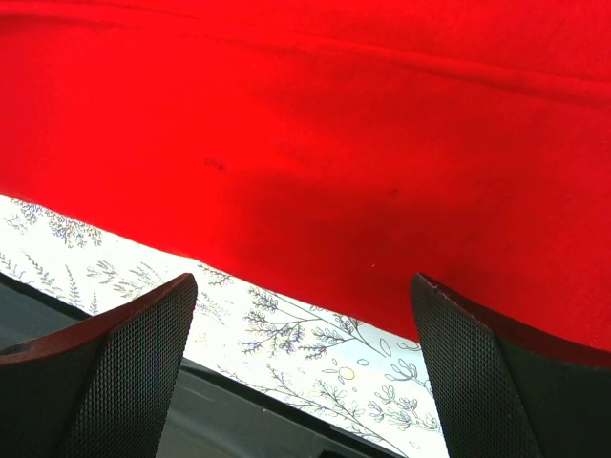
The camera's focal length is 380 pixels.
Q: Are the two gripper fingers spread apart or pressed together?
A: Spread apart
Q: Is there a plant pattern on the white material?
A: Yes, the white material is printed with sprigs and leaves.
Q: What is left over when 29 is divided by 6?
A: Dividing 29 by 6 leaves a remainder of 5.
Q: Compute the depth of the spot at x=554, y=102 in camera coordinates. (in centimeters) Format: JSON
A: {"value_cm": 12.5}
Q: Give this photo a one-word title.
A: Fabric
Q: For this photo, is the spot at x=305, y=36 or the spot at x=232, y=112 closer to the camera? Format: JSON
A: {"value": "spot at x=305, y=36"}
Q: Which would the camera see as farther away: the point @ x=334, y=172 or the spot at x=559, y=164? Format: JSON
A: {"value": "point @ x=334, y=172"}
